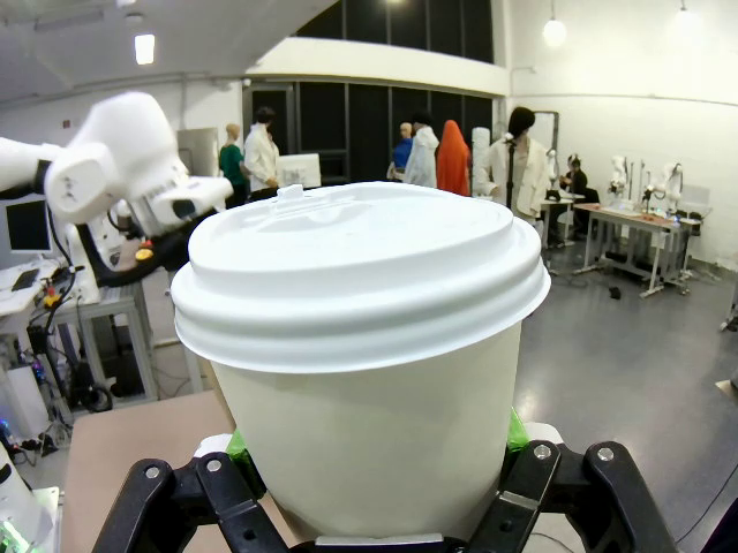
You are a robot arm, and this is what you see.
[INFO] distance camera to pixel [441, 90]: 7.4 m
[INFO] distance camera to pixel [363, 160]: 7.1 m
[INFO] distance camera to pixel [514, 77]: 7.2 m
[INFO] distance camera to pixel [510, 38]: 6.9 m
